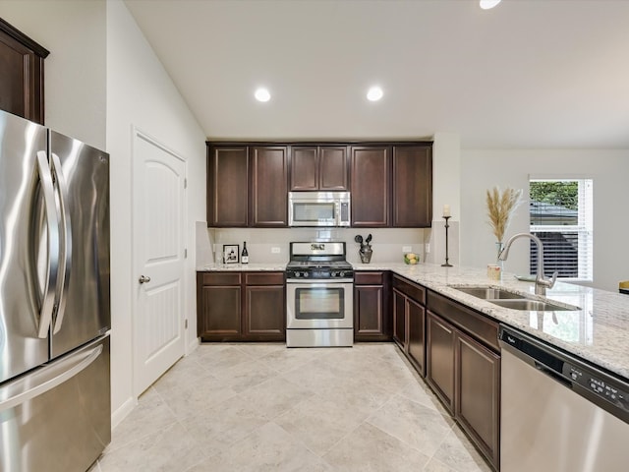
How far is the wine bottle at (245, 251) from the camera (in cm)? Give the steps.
Edges: (244, 241), (244, 264)
True size ≈ 32.1 cm
Size in pixels = 264 - 241 = 23 px
Focal length ≈ 280 px
Distance = focal length · true size / size in pixels = 280 · 32.1 / 23 = 390.8 cm
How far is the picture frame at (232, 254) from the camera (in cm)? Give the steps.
Edges: (231, 244), (231, 264)
True size ≈ 28.0 cm
Size in pixels = 264 - 244 = 20 px
Distance = focal length · true size / size in pixels = 280 · 28.0 / 20 = 392.0 cm
